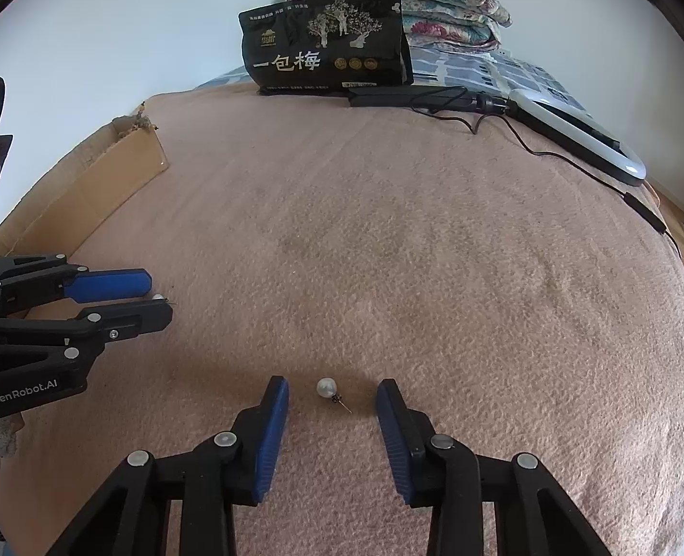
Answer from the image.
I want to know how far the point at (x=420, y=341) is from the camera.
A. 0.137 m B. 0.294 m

A.

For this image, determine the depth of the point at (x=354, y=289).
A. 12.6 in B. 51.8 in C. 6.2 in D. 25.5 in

C.

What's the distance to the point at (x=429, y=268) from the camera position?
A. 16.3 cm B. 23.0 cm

A.

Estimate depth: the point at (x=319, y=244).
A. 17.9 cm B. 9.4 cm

A.

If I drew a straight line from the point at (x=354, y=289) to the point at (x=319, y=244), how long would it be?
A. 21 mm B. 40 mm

B.

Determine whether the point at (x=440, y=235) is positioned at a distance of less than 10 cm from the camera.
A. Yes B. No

B.

